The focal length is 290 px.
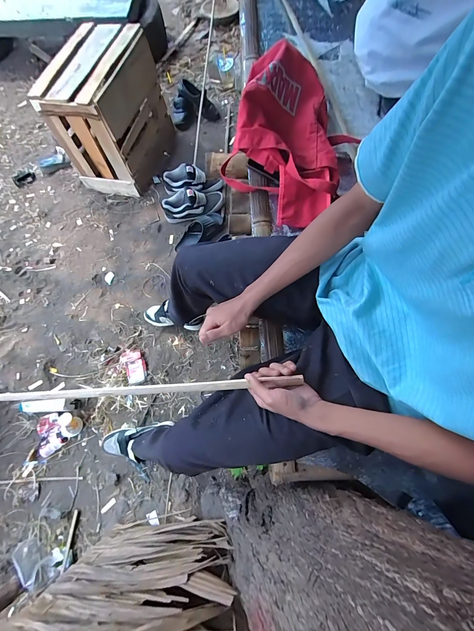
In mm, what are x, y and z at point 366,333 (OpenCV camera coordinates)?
(197, 28, 437)

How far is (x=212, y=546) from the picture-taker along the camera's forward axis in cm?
71.4

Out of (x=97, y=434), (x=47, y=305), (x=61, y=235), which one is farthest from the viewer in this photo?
(x=61, y=235)

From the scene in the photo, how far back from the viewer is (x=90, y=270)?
1.265 meters

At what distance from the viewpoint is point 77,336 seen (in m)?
1.165

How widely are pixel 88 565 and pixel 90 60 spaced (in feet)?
5.497

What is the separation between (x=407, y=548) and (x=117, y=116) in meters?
1.522

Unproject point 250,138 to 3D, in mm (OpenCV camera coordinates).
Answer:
(31, -399, 644)

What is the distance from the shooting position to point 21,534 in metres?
0.948

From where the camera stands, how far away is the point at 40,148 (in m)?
1.539

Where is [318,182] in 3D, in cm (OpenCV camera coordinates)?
(17.8, -29.3, 62.9)

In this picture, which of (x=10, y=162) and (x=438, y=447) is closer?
(x=438, y=447)

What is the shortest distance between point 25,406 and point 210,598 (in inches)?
32.68

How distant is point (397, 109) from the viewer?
0.301 m

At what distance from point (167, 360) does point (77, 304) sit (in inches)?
19.02

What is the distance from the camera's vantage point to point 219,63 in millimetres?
1552

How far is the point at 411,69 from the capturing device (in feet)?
2.165

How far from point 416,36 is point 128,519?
4.866ft

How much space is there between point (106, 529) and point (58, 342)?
0.699 meters

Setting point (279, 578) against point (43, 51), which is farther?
point (43, 51)

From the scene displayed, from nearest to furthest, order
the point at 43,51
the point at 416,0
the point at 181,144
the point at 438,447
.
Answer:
the point at 438,447, the point at 416,0, the point at 181,144, the point at 43,51

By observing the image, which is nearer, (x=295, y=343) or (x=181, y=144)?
(x=295, y=343)

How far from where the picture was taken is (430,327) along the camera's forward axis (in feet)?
1.158
